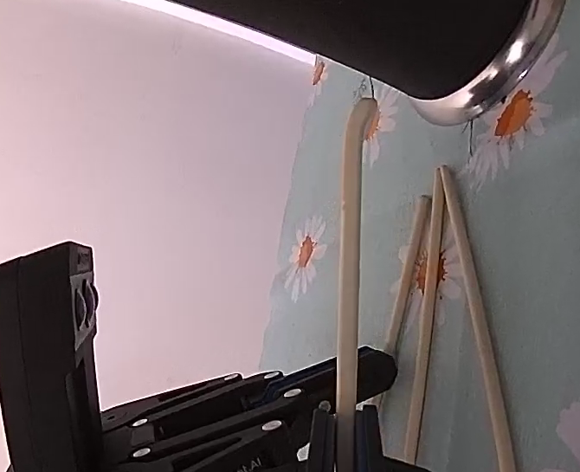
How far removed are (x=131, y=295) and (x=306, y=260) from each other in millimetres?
1133

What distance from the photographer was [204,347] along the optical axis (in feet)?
4.702

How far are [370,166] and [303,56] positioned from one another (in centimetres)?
156.5

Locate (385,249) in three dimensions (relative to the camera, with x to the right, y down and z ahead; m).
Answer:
(0.047, 0.007, 0.262)

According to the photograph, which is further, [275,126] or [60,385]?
[275,126]

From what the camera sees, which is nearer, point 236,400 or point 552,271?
point 552,271

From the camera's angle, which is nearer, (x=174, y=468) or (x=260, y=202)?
(x=174, y=468)

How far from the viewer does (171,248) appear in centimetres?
146.6

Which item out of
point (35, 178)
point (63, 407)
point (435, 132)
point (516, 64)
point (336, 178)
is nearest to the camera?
point (63, 407)

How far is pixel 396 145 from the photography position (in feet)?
0.928

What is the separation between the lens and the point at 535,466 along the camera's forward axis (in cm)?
13.7

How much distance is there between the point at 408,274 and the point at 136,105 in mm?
1437

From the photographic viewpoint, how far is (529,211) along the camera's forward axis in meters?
0.173

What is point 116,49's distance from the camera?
1521mm

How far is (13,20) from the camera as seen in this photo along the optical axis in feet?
4.610

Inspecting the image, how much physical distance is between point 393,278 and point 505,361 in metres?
0.090

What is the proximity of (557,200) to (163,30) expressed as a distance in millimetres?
1649

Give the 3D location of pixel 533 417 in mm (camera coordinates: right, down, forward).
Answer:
(75, 55, 145)

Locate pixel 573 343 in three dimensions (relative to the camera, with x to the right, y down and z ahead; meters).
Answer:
(0.084, 0.031, 0.139)

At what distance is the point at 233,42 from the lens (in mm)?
1681

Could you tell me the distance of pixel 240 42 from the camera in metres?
1.689

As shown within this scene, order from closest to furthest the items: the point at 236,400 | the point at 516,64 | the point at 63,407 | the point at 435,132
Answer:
1. the point at 63,407
2. the point at 516,64
3. the point at 236,400
4. the point at 435,132

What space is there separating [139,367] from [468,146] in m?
1.289
